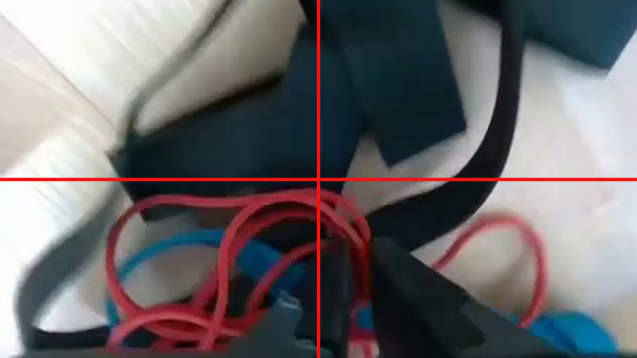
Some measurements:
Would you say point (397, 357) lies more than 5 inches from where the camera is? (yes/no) No.
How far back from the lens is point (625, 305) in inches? 5.6 inches from the camera.
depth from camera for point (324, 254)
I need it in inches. Roughly 3.7 inches from the viewpoint.
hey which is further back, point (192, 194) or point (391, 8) Point (192, 194) is the farther one.
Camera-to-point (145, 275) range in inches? I'd say 4.9 inches.
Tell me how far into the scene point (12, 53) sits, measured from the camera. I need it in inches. Looks like 4.1 inches.
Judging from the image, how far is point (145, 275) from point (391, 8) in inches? roughly 3.8 inches
